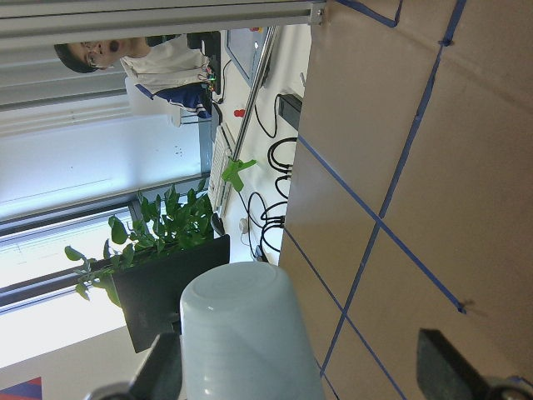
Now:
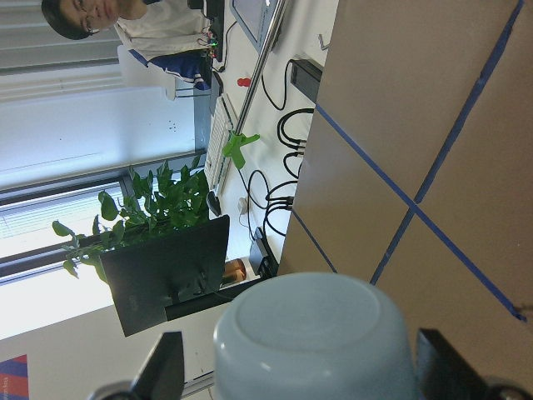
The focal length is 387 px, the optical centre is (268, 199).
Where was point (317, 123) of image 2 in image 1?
[300, 151]
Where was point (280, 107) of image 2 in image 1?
[272, 135]
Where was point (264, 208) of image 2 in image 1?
[262, 227]
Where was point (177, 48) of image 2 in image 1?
[180, 82]
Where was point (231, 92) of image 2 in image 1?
[230, 121]
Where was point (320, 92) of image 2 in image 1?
[300, 125]
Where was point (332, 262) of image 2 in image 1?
[320, 274]
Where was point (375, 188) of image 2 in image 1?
[348, 206]
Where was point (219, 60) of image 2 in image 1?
[218, 93]
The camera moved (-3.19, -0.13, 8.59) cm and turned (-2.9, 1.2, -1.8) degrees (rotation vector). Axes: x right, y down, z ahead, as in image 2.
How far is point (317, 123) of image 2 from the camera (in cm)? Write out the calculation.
Match in image 1: (300, 151)
Lens distortion: small
Without the rotation = (300, 151) rotated by (2.9, -1.2, 1.8) degrees = (294, 132)
Shift in x = 294 - 317 = -23 px
Pixels from centre = 294 - 268 = 26 px
Depth = (focal length × move right - pixels from centre × move ahead) / shift = (387 × (-3.19) - 26 × 8.59) / (-23) = (-1234.53 - 223.34) / (-23) = -1457.87 / (-23) = 63.4 cm
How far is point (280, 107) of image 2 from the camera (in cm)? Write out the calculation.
Match in image 1: (272, 135)
Lens distortion: small
Without the rotation = (272, 135) rotated by (2.9, -1.2, 1.8) degrees = (266, 115)
Shift in x = 266 - 280 = -14 px
Pixels from centre = 266 - 268 = -2 px
Depth = (focal length × move right - pixels from centre × move ahead) / shift = (387 × (-3.19) - (-2) × 8.59) / (-14) = (-1234.53 - (-17.18)) / (-14) = -1217.35 / (-14) = 87.0 cm
